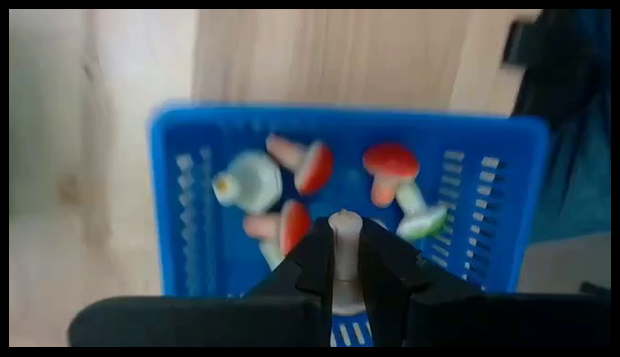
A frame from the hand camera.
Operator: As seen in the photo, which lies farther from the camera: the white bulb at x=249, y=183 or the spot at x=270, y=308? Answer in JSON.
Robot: {"answer": "white bulb at x=249, y=183"}
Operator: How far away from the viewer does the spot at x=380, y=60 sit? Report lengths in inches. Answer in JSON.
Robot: {"answer_in": 6.5}
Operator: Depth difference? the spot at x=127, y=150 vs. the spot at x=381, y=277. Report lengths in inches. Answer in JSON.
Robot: {"answer_in": 3.1}
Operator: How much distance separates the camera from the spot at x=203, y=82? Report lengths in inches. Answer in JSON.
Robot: {"answer_in": 5.9}
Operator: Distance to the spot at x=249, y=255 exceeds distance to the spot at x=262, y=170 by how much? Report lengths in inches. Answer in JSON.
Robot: {"answer_in": 0.9}
